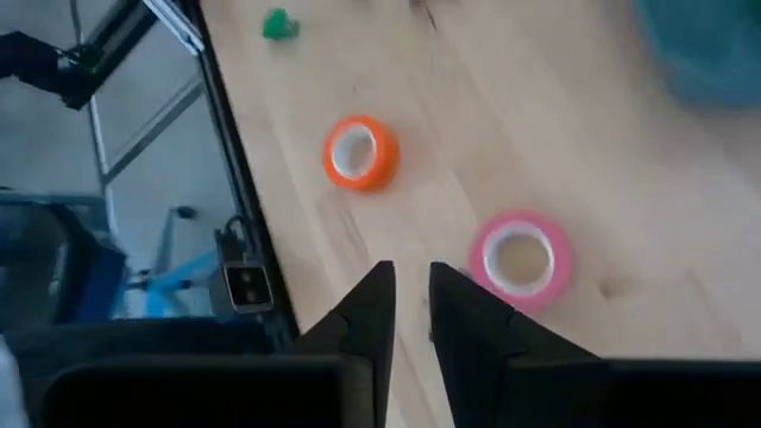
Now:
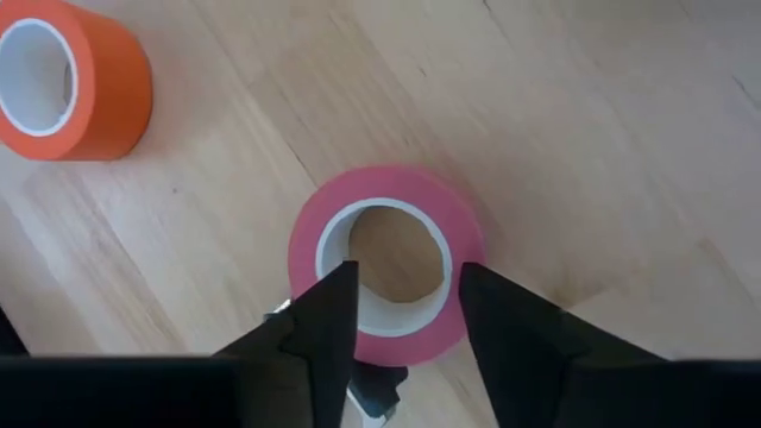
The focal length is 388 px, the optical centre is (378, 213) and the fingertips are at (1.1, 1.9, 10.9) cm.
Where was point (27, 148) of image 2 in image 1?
[340, 183]
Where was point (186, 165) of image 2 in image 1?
[408, 200]
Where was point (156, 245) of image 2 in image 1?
[381, 238]
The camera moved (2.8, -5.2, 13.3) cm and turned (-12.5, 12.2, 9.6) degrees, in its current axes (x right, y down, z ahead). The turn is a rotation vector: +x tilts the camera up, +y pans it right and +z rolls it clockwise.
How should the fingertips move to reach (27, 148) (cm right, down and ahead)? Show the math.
Match in image 1: (340, 183)
Lens distortion: small
Corrected for the turn = (340, 183) rotated by (12.5, -12.2, -9.6) degrees = (238, 106)
Disparity in x = 238 − 27 = 211 px
Pixels from centre = 238 − 378 = -140 px
Depth = (focal length × move right − pixels from centre × move ahead) ÷ disparity = (388 × 2.8 − (-140) × 13.3) ÷ 211 = (1086.4 − (-1862)) ÷ 211 = 2948.4 ÷ 211 = 14.0 cm
Right of the camera = (x − centre x) × depth ÷ focal length = (27 − 378) × 14.0 ÷ 388 = -12.7 cm
Down from the camera = (y − centre y) × depth ÷ focal length = (148 − 213) × 14.0 ÷ 388 = -2.3 cm
From the fingertips = (right, down, depth) − fingertips = (-12.7, -2.3, 14.0) − (1.1, 1.9, 10.9) = (-13.8, -4.2, 3.1) cm
Between the fingers? no
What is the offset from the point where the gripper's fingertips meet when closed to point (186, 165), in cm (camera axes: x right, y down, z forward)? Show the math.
Match in image 1: (408, 200)
Lens distortion: small
Corrected for the turn = (408, 200) rotated by (12.5, -12.2, -9.6) degrees = (315, 115)
Disparity in x = 315 − 186 = 129 px
Pixels from centre = 315 − 378 = -63 px
Depth = (focal length × move right − pixels from centre × move ahead) ÷ disparity = (388 × 2.8 − (-63) × 13.3) ÷ 129 = (1086.4 − (-837.9)) ÷ 129 = 1924.3 ÷ 129 = 14.9 cm
Right of the camera = (x − centre x) × depth ÷ focal length = (186 − 378) × 14.9 ÷ 388 = -7.4 cm
Down from the camera = (y − centre y) × depth ÷ focal length = (165 − 213) × 14.9 ÷ 388 = -1.8 cm
From the fingertips = (right, down, depth) − fingertips = (-7.4, -1.8, 14.9) − (1.1, 1.9, 10.9) = (-8.5, -3.7, 4.0) cm
Between the fingers? no
